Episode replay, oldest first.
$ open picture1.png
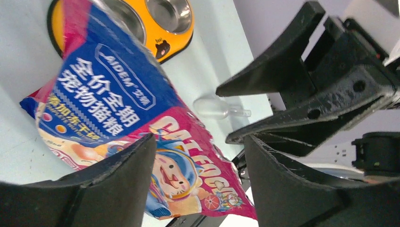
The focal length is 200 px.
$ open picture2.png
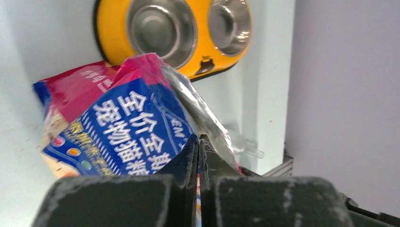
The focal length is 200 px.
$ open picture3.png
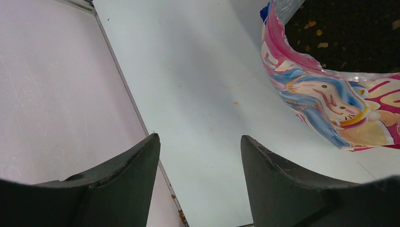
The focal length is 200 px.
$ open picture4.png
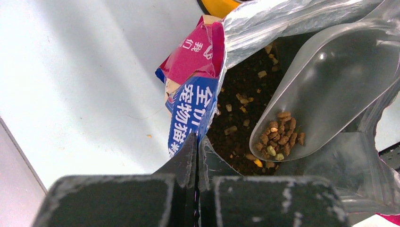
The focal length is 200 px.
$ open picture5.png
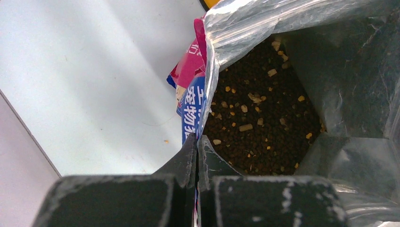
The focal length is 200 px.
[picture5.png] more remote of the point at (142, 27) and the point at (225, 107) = The point at (142, 27)
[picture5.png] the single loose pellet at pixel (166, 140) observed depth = 439 mm
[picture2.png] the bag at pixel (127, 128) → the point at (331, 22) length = 759 mm
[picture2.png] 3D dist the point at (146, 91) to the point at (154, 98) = 8 mm
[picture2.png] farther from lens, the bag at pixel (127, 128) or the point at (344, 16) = The point at (344, 16)
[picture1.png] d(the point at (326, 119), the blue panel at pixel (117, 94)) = 186 mm
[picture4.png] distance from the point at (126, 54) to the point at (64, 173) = 287 mm
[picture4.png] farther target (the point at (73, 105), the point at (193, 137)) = The point at (73, 105)
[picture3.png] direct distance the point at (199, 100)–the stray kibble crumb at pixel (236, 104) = 88 mm
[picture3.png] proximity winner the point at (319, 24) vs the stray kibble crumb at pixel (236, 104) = The point at (319, 24)
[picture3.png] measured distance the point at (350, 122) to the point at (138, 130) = 495 mm
